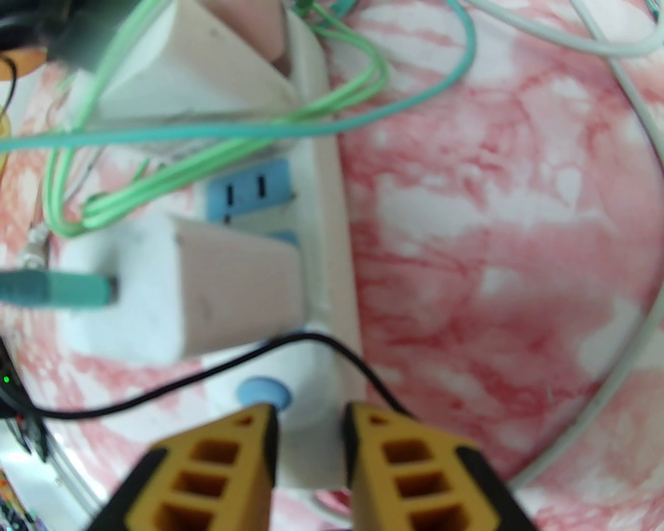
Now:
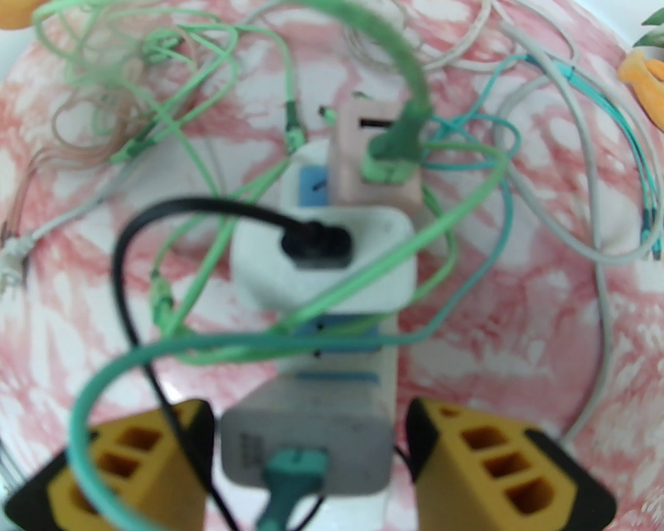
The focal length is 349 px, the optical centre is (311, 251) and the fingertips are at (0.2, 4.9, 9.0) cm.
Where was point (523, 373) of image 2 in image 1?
[559, 219]
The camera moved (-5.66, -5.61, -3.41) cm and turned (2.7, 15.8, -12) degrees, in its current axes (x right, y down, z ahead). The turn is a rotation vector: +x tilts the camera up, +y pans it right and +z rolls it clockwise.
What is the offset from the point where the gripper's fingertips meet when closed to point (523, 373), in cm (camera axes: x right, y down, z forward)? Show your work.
Same point in image 1: (559, 219)
Lens distortion: too large to triangulate
Depth ≈ 14.9 cm
Right of the camera ≈ 11.4 cm
Down from the camera ≈ 6.5 cm
From the fingertips = (right, down, depth) - fingertips = (11.4, 6.5, 14.9) - (0.2, 4.9, 9.0) = (11.2, 1.6, 5.9) cm
Between the fingers? no
